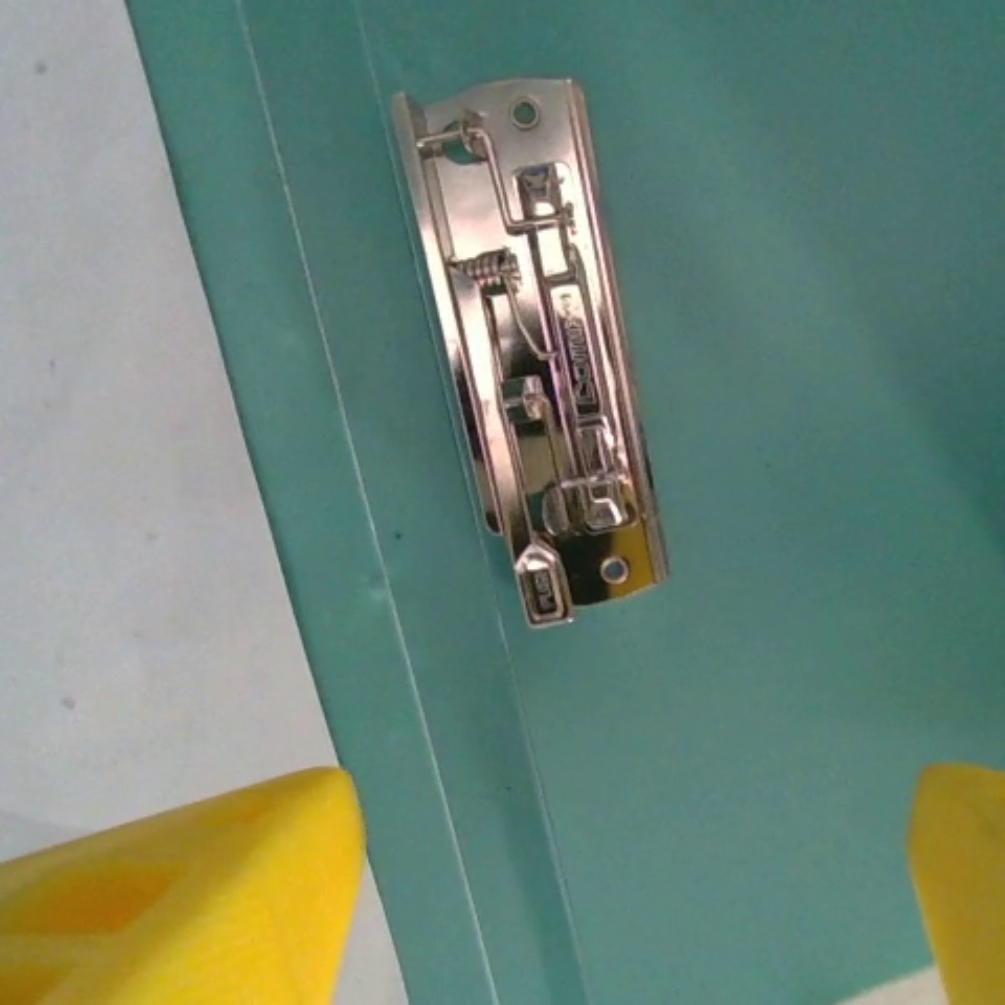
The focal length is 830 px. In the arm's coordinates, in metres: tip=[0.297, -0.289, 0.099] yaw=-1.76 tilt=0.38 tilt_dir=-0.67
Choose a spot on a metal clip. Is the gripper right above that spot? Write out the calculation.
Metal clip: pixel (547, 377)
Where the gripper would land: (565, 630)
Error right in the picture ≈ -0.003 m
Error up in the picture ≈ 0.050 m
Picture right, in the arm's axes = (cos(yaw), sin(yaw)) = (cos(-1.76), sin(-1.76)) = (-0.188, -0.982)
Picture up, in the arm's axes = (-sin(yaw), cos(yaw)) = (0.982, -0.188)
Move = error right · picture right + error up · picture up = -0.003 · (-0.188, -0.982) + 0.050 · (0.982, -0.188) = (0.050, -0.006) m
New position = tip + move = (0.297, -0.289) + (0.050, -0.006) = (0.347, -0.295) m
Length of the move = √(0.050² + (-0.006)²) = 0.050 m
Lined up (within 0.02 m)? 0.050 ≥ 0.02, so no
